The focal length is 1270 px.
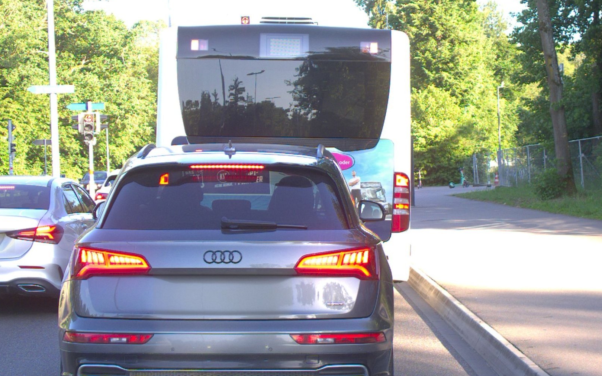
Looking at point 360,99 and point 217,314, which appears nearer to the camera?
point 217,314

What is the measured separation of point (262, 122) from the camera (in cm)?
1235

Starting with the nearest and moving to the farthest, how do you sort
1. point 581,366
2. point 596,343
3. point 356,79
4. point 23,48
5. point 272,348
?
point 272,348 → point 581,366 → point 596,343 → point 356,79 → point 23,48

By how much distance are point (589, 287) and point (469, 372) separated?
454cm

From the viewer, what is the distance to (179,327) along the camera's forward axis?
654 centimetres

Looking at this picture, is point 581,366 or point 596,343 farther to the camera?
point 596,343

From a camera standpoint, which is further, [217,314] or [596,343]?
[596,343]

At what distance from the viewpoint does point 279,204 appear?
673 centimetres

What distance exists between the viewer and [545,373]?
8428mm

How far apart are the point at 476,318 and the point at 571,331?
1257mm

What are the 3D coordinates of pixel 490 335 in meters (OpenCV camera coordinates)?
(1.57, 1.21, 10.53)

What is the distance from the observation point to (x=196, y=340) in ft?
21.3

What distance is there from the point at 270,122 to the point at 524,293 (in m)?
3.25

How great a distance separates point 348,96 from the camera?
1233 cm

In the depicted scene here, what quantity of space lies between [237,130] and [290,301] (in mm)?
5893

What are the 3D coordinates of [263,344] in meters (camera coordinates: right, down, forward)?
(-0.19, 0.80, 6.52)

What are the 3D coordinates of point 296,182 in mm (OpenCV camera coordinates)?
(-26, -27, 6973)

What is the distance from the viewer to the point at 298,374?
654 centimetres

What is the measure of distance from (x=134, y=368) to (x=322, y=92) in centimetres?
620

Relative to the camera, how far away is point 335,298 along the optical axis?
661 cm

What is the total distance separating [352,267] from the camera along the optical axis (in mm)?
6677

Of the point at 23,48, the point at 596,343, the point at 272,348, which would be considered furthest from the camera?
the point at 23,48

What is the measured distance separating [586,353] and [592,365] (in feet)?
1.94
